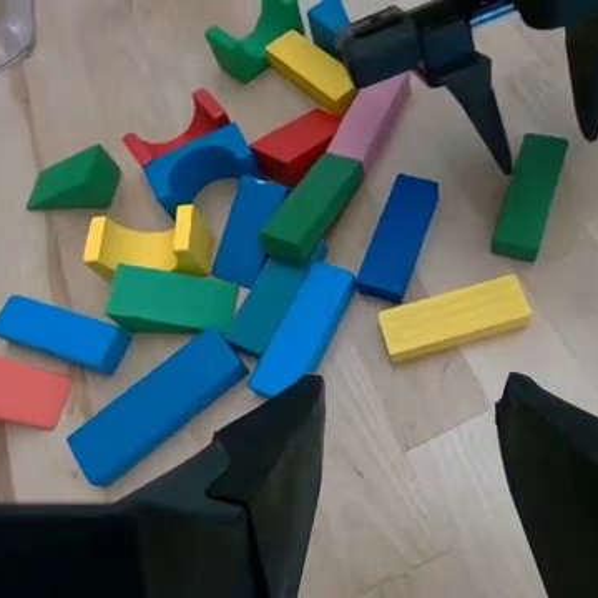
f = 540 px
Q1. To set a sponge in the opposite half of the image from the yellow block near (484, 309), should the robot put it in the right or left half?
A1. left

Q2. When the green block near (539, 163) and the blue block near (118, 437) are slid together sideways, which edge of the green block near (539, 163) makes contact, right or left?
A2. left

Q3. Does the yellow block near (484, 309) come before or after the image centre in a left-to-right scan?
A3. after

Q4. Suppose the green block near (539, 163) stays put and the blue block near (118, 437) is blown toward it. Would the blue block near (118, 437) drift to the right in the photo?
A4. yes

